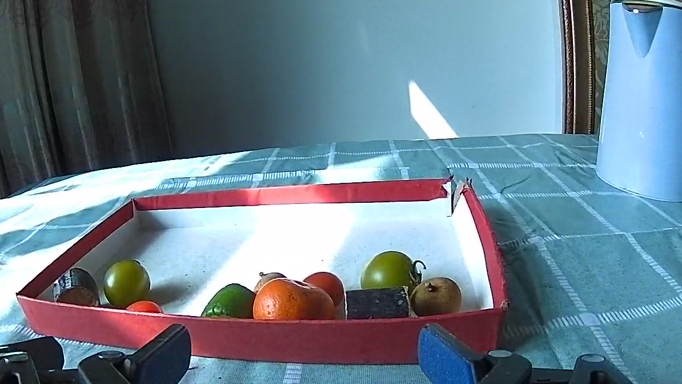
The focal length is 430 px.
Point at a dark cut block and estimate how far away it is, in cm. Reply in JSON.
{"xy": [378, 303], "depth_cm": 21.2}
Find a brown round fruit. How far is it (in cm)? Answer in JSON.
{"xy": [436, 296], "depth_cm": 22.6}
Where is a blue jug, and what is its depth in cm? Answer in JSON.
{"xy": [649, 104], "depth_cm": 33.5}
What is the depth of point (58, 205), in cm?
54.7
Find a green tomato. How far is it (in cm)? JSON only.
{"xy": [389, 270], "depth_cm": 24.8}
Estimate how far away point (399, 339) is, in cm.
20.1
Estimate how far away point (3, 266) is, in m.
0.371
